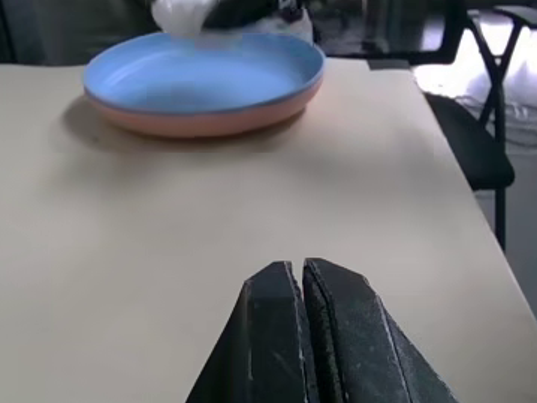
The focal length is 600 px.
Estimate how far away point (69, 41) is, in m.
0.866
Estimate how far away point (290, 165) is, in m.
0.378
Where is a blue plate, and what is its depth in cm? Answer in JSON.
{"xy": [157, 75], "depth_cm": 50.4}
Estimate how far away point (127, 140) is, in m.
0.425
